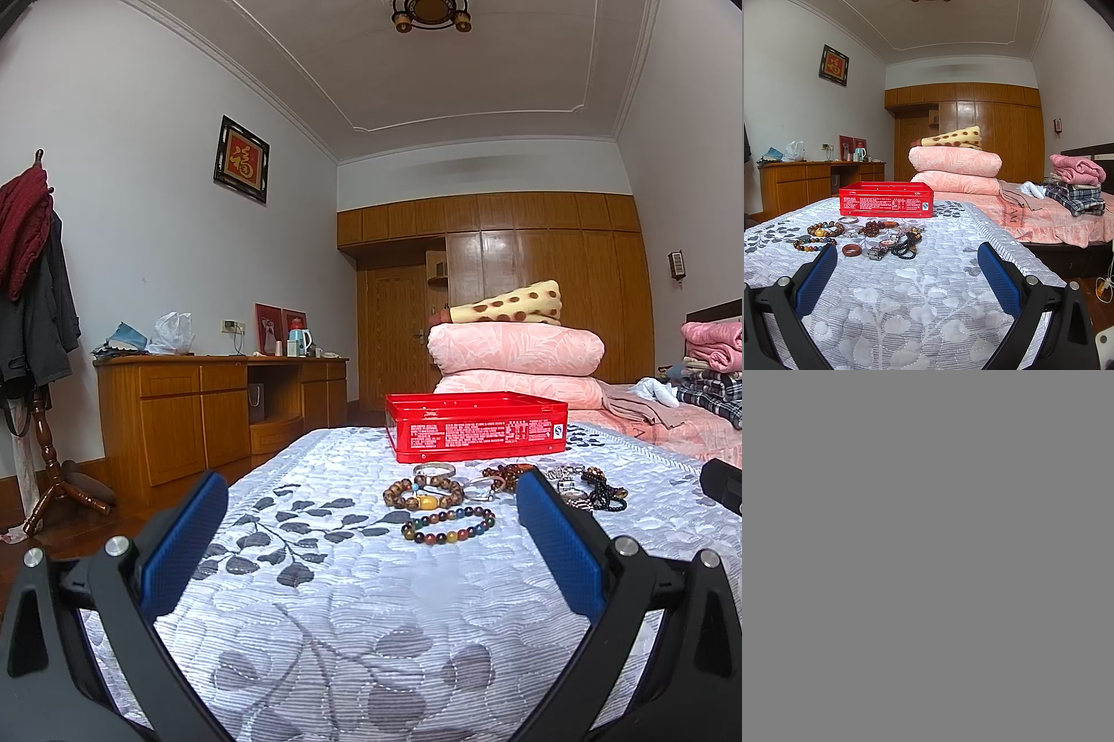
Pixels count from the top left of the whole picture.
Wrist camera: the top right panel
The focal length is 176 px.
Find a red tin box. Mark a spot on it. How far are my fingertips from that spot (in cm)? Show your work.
Where the fingertips would meet: pixel (908, 242), depth ≈ 12.9 cm
Red tin box: pixel (885, 199), depth ≈ 43.0 cm
Ahead = object depth - fingertip depth = 43.0 - 12.9 = 30.1 cm
Right of the fingertips ≈ -5.3 cm
Down from the fingertips ≈ -2.2 cm
Straight-line distance = √(ahead² + right² + down²) = √(30.1² + (-5.3)² + (-2.2)²) = 30.6 cm
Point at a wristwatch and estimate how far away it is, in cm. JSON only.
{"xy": [882, 248], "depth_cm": 25.6}
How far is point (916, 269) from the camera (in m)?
0.209
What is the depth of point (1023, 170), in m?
3.002
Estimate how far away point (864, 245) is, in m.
0.280
